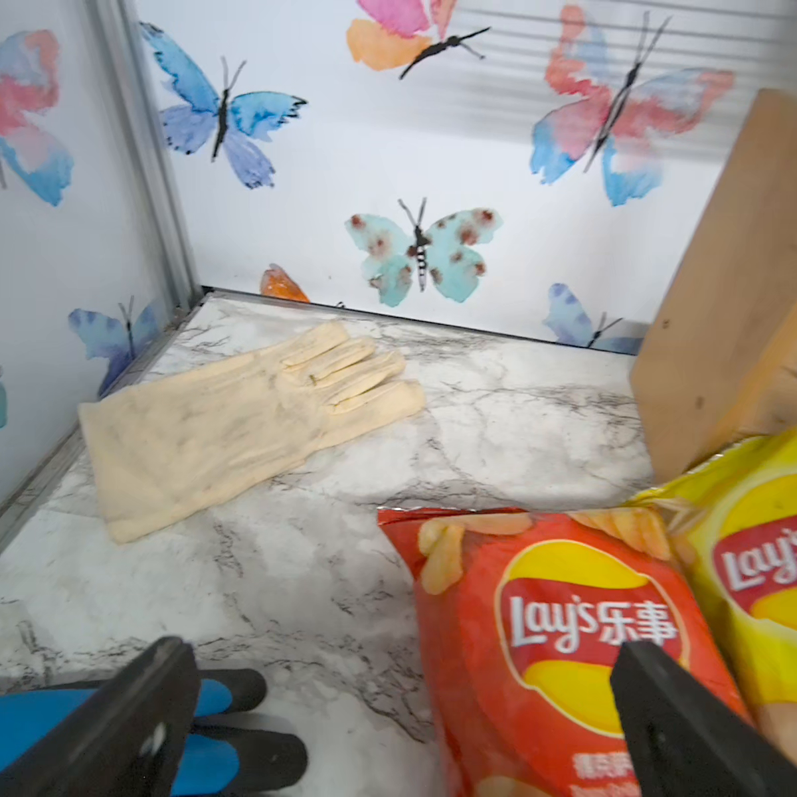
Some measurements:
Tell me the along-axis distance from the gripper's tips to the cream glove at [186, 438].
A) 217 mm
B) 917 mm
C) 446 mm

A) 217 mm

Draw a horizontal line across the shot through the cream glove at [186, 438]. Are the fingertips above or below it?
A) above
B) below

B) below

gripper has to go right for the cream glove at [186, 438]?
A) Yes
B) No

B) No

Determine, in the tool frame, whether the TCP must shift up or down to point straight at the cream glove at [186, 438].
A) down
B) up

A) down

